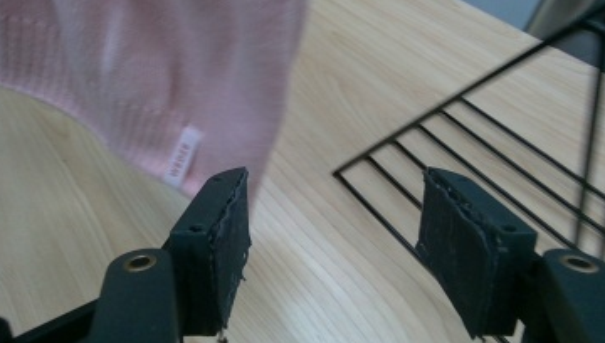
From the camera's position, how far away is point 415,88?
0.359 m

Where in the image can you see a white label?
(180,163)

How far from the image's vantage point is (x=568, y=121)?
0.336m

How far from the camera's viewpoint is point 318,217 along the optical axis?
27.1 cm

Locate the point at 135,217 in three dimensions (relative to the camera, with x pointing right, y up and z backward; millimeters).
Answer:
(-123, -34, -269)

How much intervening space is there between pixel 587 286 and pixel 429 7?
18.40 inches

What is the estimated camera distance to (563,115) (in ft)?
1.124

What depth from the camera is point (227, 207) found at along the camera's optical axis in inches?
3.24

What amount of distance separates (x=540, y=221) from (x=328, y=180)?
16.1cm

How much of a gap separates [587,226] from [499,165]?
0.244ft

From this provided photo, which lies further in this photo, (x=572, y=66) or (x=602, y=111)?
(x=572, y=66)

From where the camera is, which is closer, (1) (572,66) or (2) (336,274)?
(2) (336,274)

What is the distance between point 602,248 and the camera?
0.851 ft

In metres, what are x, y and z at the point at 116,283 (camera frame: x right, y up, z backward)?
(-0.031, -0.019, -0.061)

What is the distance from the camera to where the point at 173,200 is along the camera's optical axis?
0.910 ft

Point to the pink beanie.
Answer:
[158, 71]

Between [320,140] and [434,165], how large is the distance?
3.85 inches

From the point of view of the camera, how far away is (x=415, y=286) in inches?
9.48

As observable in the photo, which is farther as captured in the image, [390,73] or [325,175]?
[390,73]
